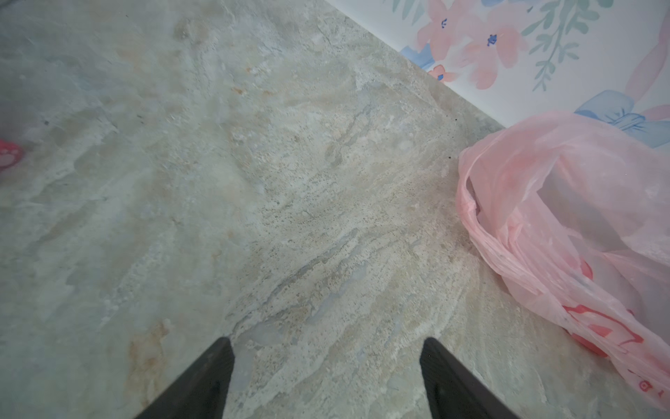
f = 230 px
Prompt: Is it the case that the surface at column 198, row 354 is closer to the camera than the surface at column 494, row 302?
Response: yep

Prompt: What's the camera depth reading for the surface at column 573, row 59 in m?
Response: 0.308 m from the camera.

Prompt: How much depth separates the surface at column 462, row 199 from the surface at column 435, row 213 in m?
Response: by 0.041 m

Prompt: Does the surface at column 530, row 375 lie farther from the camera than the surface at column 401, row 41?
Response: nope

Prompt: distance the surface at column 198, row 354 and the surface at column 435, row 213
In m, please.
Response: approx 0.232 m

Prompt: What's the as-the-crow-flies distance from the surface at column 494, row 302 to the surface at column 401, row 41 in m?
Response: I'd say 0.344 m.

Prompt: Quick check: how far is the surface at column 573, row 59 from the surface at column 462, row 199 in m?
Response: 0.289 m or so.

